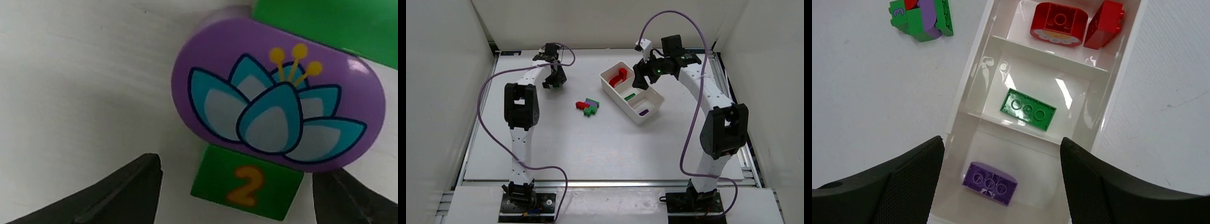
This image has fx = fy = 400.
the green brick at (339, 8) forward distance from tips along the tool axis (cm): 0.9
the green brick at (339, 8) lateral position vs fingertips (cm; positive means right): +2.9
